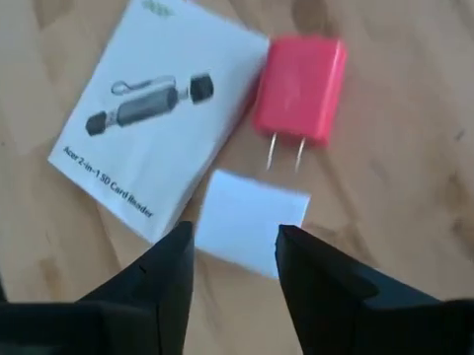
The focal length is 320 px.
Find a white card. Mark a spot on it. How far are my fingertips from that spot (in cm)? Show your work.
Where the fingertips would meet: at (237, 233), depth ≈ 10.9 cm
White card: at (249, 206), depth ≈ 14.4 cm
Ahead = object depth - fingertip depth = 14.4 - 10.9 = 3.5 cm
Right of the fingertips ≈ 0.9 cm
Down from the fingertips ≈ -0.6 cm
Distance = sqrt(ahead^2 + right^2 + down^2) = sqrt(3.5^2 + 0.9^2 + (-0.6)^2) = 3.7 cm
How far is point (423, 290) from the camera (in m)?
0.141
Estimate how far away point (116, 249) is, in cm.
19.1
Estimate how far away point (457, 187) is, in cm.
13.7
